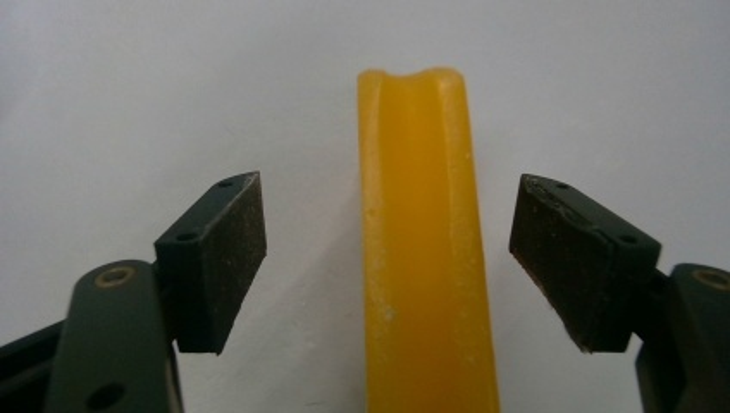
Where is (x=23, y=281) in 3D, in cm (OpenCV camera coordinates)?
(-14.4, 3.1, 15.6)

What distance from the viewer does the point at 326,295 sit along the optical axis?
0.498 ft

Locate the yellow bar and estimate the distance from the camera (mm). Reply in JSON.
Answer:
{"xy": [426, 258], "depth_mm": 87}

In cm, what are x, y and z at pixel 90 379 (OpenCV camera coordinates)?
(-3.7, 2.3, 5.0)

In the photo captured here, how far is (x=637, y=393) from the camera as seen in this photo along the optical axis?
14.0cm

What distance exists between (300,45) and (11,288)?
164 mm

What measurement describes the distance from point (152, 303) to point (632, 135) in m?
0.191

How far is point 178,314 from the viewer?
7.5 cm

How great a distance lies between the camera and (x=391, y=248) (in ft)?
0.287

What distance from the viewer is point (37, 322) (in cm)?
15.2

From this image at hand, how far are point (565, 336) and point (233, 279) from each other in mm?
128

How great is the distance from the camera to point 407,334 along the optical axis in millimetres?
83

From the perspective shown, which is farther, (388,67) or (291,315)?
(388,67)

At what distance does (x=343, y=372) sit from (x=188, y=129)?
12.6cm

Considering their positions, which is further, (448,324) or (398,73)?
(398,73)

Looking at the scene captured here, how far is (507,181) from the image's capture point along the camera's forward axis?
0.161m

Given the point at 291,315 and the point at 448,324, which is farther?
the point at 291,315

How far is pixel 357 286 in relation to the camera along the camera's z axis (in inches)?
6.00
